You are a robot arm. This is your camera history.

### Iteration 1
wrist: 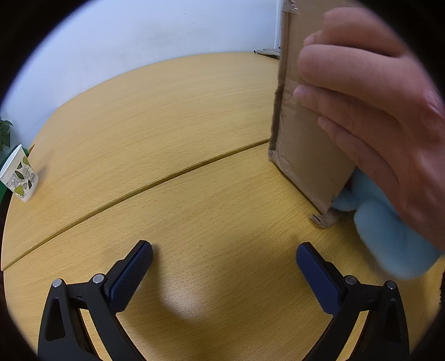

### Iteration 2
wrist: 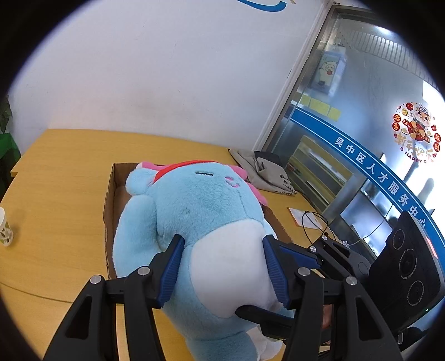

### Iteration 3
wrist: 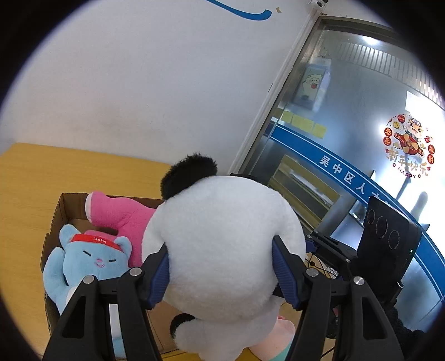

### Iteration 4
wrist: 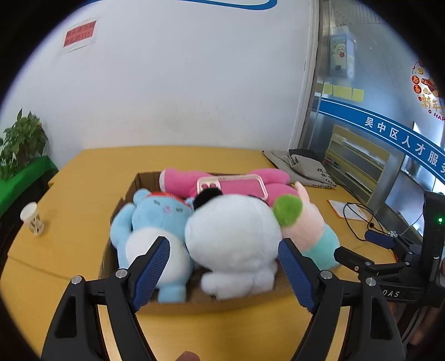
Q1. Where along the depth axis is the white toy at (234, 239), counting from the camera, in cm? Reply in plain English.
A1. The white toy at (234, 239) appears at a camera distance of 19.2 centimeters.

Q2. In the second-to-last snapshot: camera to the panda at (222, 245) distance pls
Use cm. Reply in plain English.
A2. The distance from the camera to the panda at (222, 245) comes out to 9.2 centimeters.

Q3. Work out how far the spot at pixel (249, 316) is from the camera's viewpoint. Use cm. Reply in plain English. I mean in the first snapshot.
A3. In camera coordinates, the spot at pixel (249, 316) has a depth of 9.4 centimeters.

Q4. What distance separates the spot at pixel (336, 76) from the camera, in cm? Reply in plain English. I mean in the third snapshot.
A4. As far as I can tell, the spot at pixel (336, 76) is 63.3 centimeters from the camera.

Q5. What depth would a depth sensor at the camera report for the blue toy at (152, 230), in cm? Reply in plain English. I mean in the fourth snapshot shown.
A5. From the lens, the blue toy at (152, 230) is about 20.0 centimeters away.

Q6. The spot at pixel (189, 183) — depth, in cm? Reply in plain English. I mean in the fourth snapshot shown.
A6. The z-distance from the camera to the spot at pixel (189, 183) is 35.1 centimeters.

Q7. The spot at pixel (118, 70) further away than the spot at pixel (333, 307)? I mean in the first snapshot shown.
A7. yes

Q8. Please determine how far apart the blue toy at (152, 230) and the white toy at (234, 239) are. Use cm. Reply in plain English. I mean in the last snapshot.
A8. The Euclidean distance from the blue toy at (152, 230) to the white toy at (234, 239) measures 10.3 centimeters.

